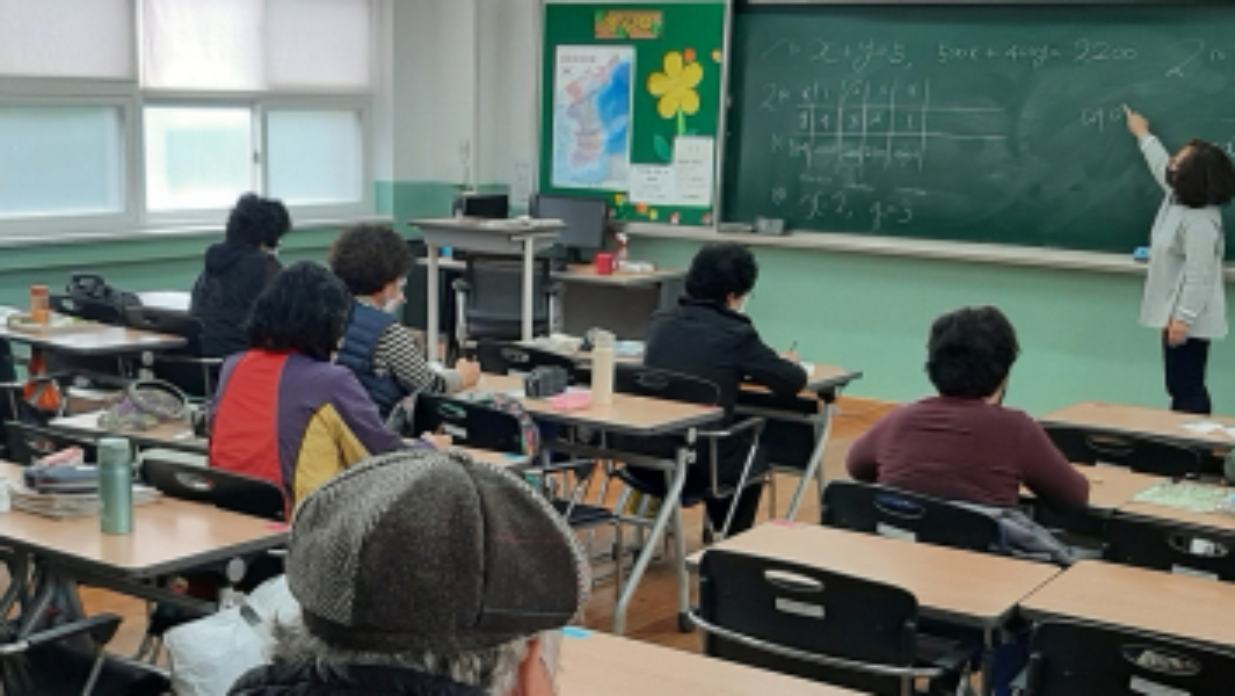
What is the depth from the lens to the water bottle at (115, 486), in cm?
378.3
